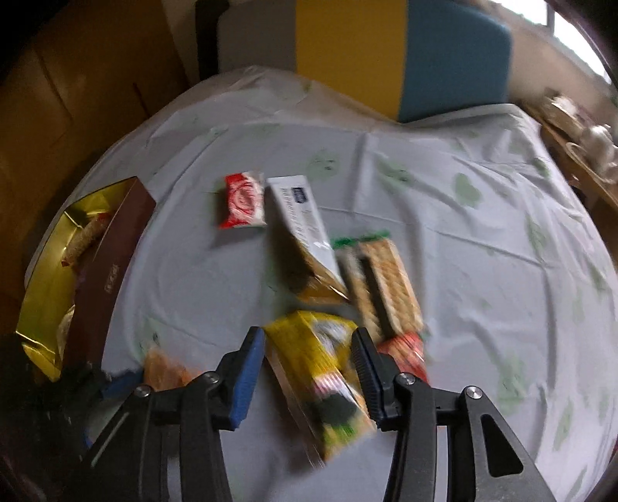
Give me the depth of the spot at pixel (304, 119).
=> Around 533 millimeters.
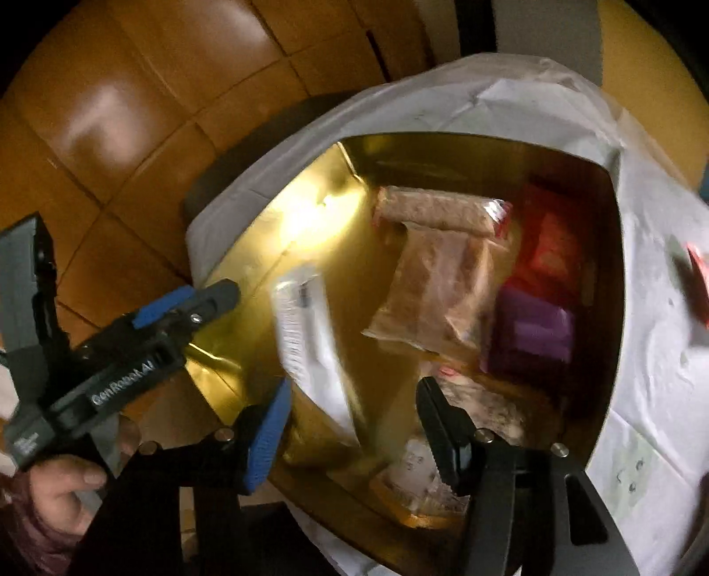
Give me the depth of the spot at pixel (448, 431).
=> Around 76 millimeters.
